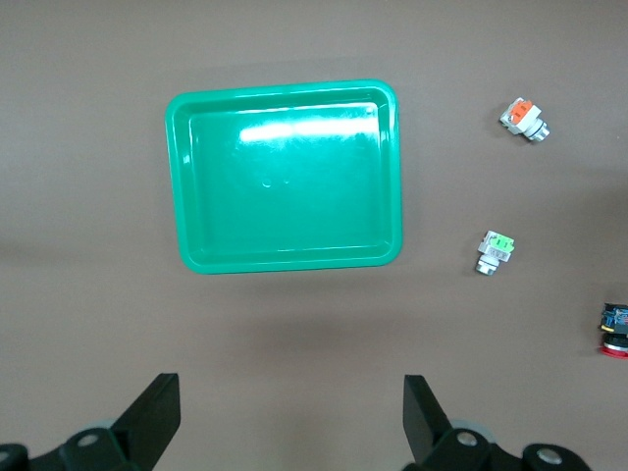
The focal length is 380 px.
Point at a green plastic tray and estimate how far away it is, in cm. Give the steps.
Pixel: (287, 179)
Edge pixels: (172, 186), (399, 170)
Apparent size = sqrt((399 - 172)**2 + (186 - 170)**2) = 228 px
Real size ~ 32.7 cm
Distance = focal length * real size / apparent size = 380 * 32.7 / 228 = 54.5 cm
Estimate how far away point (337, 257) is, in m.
0.56
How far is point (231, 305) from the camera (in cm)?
60.4
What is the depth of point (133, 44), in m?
0.56
